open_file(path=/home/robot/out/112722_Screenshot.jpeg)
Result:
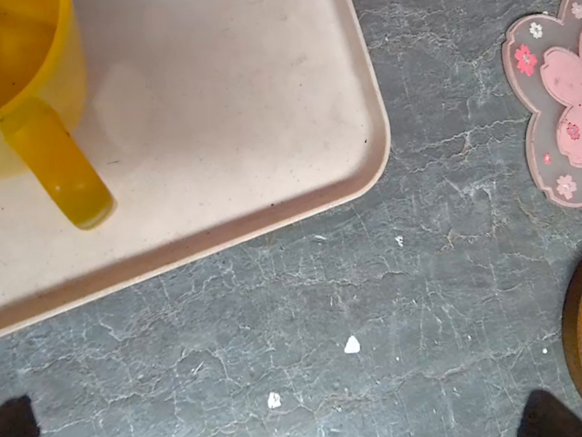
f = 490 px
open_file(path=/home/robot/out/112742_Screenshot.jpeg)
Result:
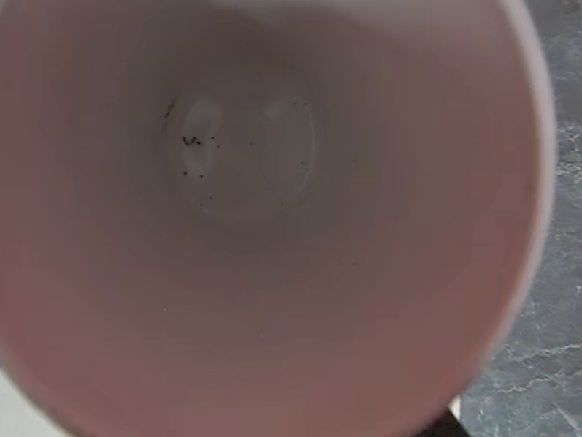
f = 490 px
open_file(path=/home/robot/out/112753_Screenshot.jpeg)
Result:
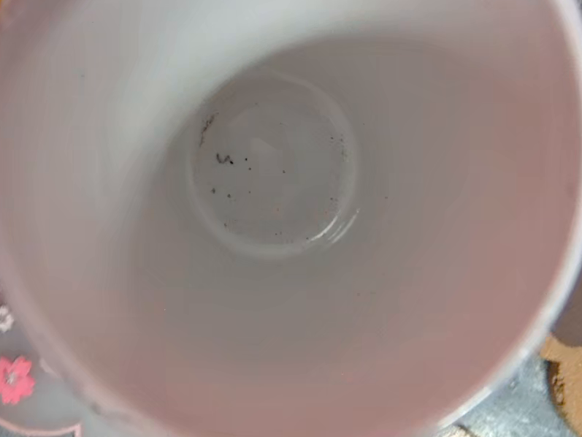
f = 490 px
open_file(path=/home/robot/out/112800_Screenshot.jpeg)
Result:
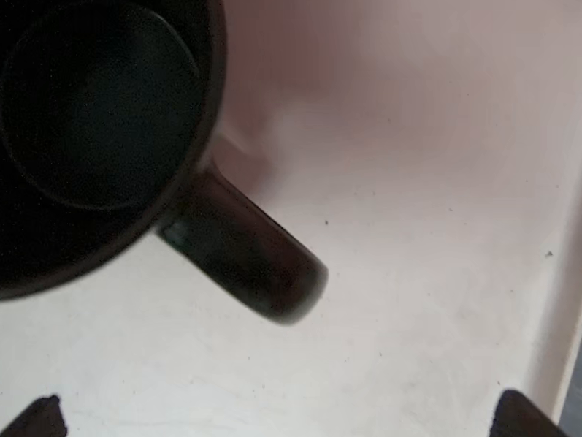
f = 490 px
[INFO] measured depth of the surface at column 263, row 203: 18.0cm.
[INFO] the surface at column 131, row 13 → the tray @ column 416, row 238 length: 12.7cm.
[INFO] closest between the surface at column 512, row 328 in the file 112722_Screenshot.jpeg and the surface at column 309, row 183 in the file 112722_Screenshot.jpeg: The surface at column 309, row 183 in the file 112722_Screenshot.jpeg.
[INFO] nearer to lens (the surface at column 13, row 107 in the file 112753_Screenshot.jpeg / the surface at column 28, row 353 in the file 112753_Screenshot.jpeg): The surface at column 13, row 107 in the file 112753_Screenshot.jpeg.
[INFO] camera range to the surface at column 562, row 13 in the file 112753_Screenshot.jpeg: 6.2cm.
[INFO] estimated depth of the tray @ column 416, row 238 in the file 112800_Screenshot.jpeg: 18.9cm.
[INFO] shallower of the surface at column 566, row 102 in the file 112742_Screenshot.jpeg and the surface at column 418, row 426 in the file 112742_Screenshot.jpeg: The surface at column 418, row 426 in the file 112742_Screenshot.jpeg.
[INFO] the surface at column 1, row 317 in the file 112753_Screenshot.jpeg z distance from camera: 21.4cm.
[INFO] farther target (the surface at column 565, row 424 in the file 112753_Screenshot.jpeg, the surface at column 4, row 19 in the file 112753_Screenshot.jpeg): The surface at column 565, row 424 in the file 112753_Screenshot.jpeg.
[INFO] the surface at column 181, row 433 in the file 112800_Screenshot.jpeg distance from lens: 18.4cm.
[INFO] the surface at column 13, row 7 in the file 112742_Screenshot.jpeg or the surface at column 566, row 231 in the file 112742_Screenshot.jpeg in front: The surface at column 13, row 7 in the file 112742_Screenshot.jpeg.
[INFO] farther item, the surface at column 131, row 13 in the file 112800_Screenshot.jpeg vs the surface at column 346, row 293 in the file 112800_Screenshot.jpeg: The surface at column 346, row 293 in the file 112800_Screenshot.jpeg.
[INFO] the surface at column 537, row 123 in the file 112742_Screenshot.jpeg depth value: 6.6cm.
